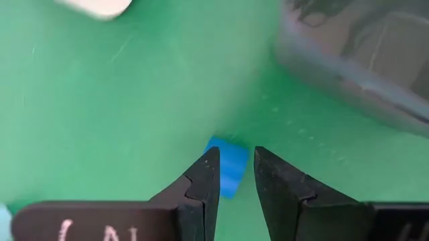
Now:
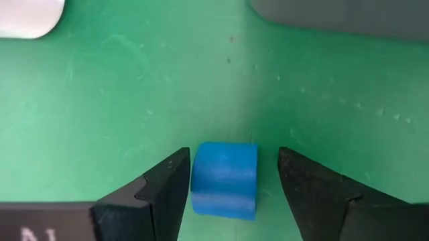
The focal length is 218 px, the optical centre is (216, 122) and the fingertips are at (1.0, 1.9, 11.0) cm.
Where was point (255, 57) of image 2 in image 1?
[264, 90]
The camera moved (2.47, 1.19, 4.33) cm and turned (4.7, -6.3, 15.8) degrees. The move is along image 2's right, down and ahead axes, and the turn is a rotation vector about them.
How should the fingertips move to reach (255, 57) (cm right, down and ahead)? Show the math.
Same point in image 1: (264, 90)
Lens distortion: small
With the camera's turn undone = (264, 90) rotated by (-4.7, 6.3, -15.8) degrees = (280, 92)
Shift in y = 92 - 57 = 35 px
Pixels from centre = 92 - 122 = -30 px
Depth = (focal length * move down - pixels from centre * move ahead) / shift = (218 * 1.19 - (-30) * 4.33) / 35 = (259.42 - (-129.9)) / 35 = 389.32 / 35 = 11.1 cm
Right of the camera = (x - centre x) * depth / focal length = (255 - 216) * 11.1 / 218 = 2.0 cm
Down from the camera = (y - centre y) * depth / focal length = (57 - 122) * 11.1 / 218 = -3.3 cm
Offset = (right, down, depth) - fingertips = (2.0, -3.3, 11.1) - (1.0, 1.9, 11.0) = (1.0, -5.2, 0.1) cm
Would closing now pinch that exact spot? no
